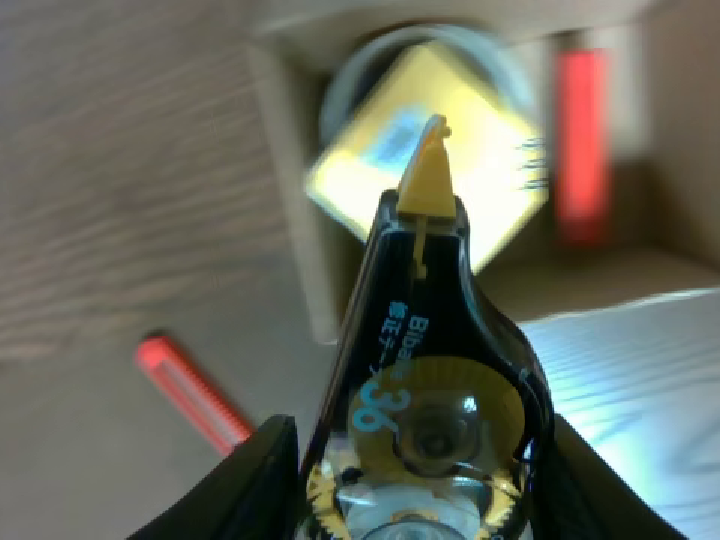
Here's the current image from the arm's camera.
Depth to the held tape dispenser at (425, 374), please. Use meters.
Maybe 0.07 meters.
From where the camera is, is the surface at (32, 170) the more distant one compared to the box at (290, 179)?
yes
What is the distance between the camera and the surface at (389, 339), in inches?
Looks like 3 inches.
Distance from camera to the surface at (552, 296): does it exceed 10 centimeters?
yes
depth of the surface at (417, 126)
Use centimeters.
20 centimeters.
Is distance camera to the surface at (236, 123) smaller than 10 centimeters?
no
